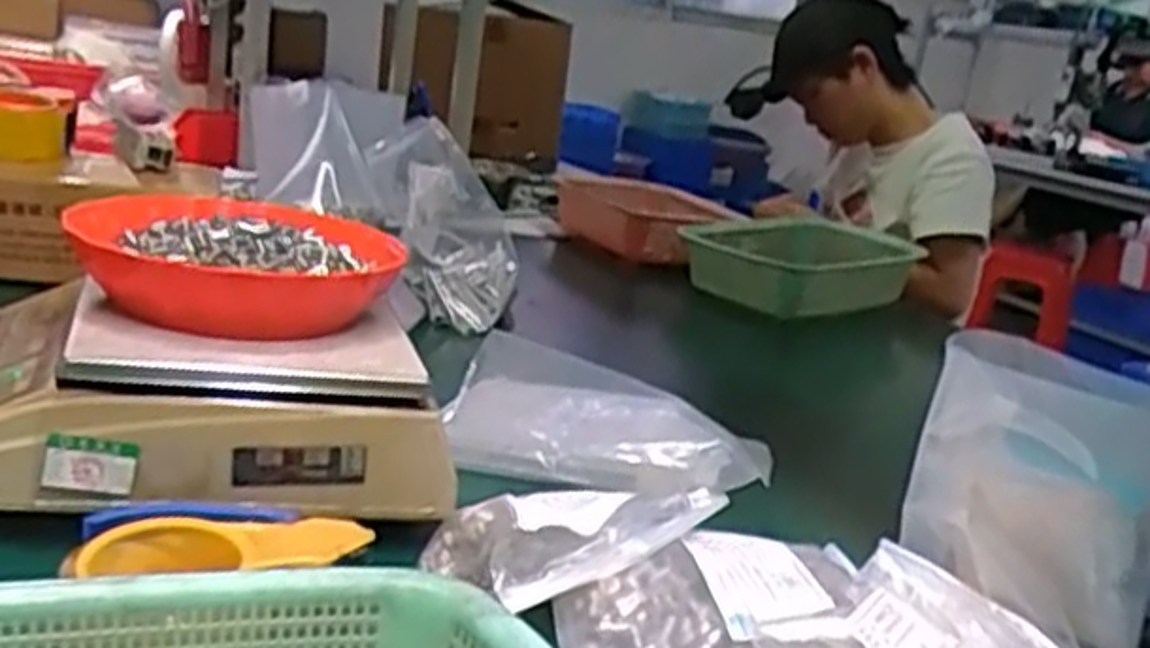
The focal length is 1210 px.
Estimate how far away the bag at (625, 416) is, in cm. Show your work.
Edge pixels: (442, 410), (772, 468)
Real size ≈ 25.6 cm
Apparent size = √((772 − 442)² + (468 − 410)²) = 335 px
Depth = focal length × real size / apparent size = 1210 × 25.6 / 335 = 92.5 cm
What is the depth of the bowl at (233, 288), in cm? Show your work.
Edge pixels: (59, 221), (405, 265)
Real size ≈ 22.6 cm
Apparent size = √((405 − 59)² + (265 − 221)²) = 349 px
Depth = focal length × real size / apparent size = 1210 × 22.6 / 349 = 78.4 cm
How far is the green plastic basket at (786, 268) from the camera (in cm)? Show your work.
Edge pixels: (687, 256), (925, 256)
Real size ≈ 31.2 cm
Apparent size = 925 − 687 = 238 px
Depth = focal length × real size / apparent size = 1210 × 31.2 / 238 = 158.6 cm
